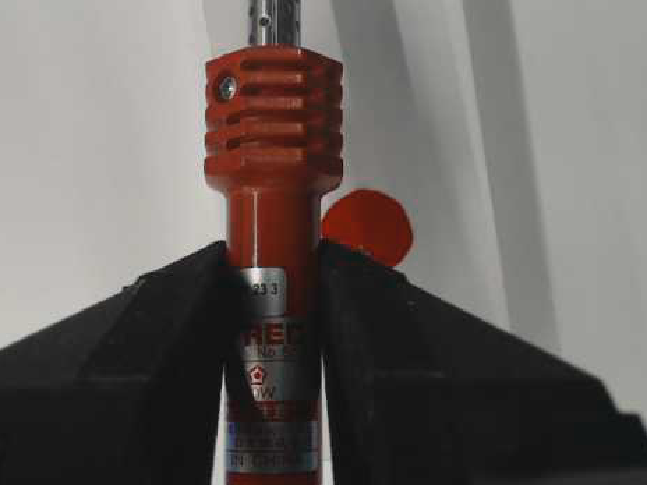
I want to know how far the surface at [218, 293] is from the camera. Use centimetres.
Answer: approximately 14.0 centimetres
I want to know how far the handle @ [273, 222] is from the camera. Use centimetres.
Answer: approximately 15.1 centimetres
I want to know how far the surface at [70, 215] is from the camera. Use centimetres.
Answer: approximately 21.8 centimetres
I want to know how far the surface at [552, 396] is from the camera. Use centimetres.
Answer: approximately 8.4 centimetres
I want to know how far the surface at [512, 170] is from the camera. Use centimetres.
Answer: approximately 21.2 centimetres
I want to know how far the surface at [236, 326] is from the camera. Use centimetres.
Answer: approximately 15.1 centimetres
